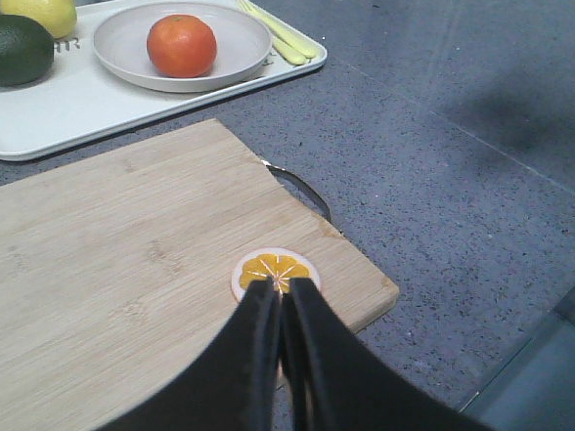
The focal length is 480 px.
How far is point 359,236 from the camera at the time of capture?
0.370m

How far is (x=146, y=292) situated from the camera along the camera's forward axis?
30.5 centimetres

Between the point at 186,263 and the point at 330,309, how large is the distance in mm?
232

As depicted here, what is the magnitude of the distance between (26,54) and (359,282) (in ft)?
1.251

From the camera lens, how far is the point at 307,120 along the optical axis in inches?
18.78

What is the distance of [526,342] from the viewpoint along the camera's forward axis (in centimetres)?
31.5

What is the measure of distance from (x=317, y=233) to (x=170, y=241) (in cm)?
10.4

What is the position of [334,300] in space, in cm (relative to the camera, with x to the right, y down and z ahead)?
(3.0, 5.4, 30.9)

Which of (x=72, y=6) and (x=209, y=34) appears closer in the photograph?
(x=209, y=34)

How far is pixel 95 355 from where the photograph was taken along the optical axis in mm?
275

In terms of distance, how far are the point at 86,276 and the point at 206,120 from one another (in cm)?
18.9

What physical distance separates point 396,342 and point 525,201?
0.623 ft

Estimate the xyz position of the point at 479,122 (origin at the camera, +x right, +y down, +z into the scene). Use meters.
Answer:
(0.196, -0.095, 0.492)

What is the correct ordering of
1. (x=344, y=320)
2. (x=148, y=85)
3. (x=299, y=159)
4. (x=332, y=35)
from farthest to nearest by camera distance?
1. (x=332, y=35)
2. (x=148, y=85)
3. (x=299, y=159)
4. (x=344, y=320)

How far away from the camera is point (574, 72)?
0.583 metres

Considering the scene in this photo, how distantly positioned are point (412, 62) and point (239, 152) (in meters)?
0.289

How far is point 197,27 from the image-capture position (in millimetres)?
481

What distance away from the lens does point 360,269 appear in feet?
1.072

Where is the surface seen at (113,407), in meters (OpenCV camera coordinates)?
(-0.091, 0.100, 0.256)

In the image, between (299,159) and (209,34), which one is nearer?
(299,159)

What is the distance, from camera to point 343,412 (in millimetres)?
66

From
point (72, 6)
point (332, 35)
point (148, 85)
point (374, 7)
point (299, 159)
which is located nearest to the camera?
point (299, 159)

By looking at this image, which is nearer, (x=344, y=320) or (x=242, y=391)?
(x=242, y=391)
